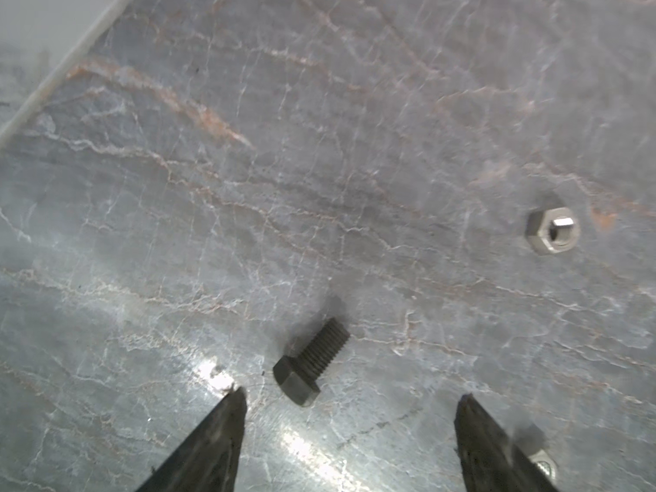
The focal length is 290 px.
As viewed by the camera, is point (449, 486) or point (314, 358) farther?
point (449, 486)

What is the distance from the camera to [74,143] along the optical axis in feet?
0.54

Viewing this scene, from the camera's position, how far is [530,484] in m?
0.06

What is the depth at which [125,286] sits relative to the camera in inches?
6.47

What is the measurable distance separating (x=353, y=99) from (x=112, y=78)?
12.9cm

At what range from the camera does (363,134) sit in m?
0.17

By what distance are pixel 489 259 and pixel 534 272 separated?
31 millimetres

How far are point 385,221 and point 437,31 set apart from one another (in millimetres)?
110

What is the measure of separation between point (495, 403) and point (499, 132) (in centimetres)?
15.3

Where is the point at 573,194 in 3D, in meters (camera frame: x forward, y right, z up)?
(0.169, 0.153, 0.030)

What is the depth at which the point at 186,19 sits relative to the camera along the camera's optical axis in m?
0.16

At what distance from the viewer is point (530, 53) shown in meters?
0.17

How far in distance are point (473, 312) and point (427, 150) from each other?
0.09 metres

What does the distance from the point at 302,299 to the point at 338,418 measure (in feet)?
0.22

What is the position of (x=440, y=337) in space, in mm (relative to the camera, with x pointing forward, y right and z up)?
(168, 67, -50)

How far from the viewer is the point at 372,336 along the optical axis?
0.17m

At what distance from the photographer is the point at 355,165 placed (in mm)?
166

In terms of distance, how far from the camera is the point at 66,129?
16.3 cm

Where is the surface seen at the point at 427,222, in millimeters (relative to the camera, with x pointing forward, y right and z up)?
(167, 59, 13)
